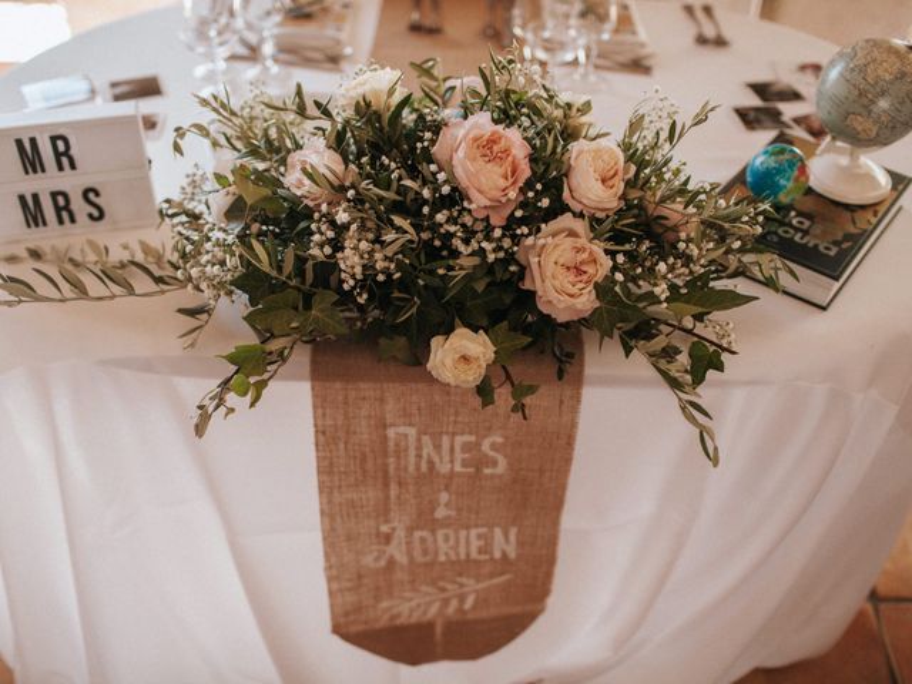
**Could you work out the distance between the book with blue cover near 822,232 and the cream rose near 485,164?
A. 1.3 m
B. 0.8 m
C. 0.5 m**
C.

**What is the depth value of the globe near 778,174?
A. 0.3 m
B. 3.0 m
C. 1.5 m
D. 0.7 m**
C.

**Report the depth value at the book with blue cover.
A. 0.5 m
B. 0.3 m
C. 0.9 m
D. 1.5 m**
D.

**The spot at 398,452 from the globe stand near 848,174, distance? Round it.**
0.6 m

**Guess how far the cream rose near 485,164 is from the lens.
A. 1.2 m
B. 1.8 m**
A.

